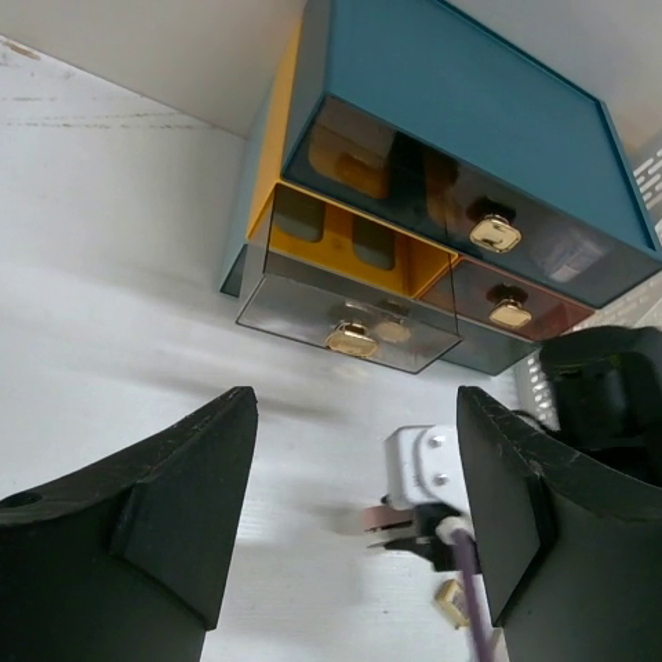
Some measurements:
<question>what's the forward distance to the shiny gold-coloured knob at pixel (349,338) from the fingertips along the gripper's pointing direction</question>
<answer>158 mm</answer>
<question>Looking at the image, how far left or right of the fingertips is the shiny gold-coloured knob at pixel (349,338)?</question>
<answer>left by 10 mm</answer>
